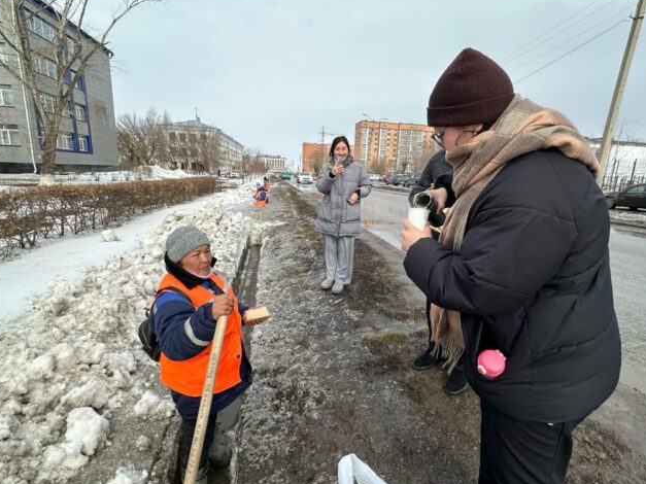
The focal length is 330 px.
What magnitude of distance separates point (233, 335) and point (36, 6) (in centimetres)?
4400

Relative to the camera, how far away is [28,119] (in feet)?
105

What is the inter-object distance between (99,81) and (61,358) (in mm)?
52191

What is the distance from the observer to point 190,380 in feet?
5.90

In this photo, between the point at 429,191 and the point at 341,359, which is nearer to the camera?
the point at 429,191

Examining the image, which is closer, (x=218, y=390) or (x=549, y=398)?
(x=549, y=398)

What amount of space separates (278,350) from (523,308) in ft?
8.66

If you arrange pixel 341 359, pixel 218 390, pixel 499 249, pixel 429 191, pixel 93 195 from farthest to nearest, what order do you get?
pixel 93 195, pixel 341 359, pixel 218 390, pixel 429 191, pixel 499 249

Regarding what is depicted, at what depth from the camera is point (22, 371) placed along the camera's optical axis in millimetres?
2343

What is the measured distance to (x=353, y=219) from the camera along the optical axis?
439cm

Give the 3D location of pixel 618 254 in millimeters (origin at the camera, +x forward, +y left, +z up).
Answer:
(7157, -6554, -288)

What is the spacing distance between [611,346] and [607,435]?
1.67 meters

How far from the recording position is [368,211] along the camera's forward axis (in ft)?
47.2

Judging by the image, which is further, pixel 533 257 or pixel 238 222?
pixel 238 222

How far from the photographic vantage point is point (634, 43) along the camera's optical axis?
9.94 meters

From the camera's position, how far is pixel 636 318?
3.96 m

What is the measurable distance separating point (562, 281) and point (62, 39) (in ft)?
71.3

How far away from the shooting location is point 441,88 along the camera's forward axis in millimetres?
1245

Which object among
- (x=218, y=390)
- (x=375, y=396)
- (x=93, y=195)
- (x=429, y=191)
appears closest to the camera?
(x=429, y=191)

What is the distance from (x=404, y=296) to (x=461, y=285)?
145 inches

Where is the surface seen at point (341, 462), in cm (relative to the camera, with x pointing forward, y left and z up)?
(152, -9, -102)

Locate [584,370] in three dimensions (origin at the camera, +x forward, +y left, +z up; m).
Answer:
(1.09, -0.88, -0.43)

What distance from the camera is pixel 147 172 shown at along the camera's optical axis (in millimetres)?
32870
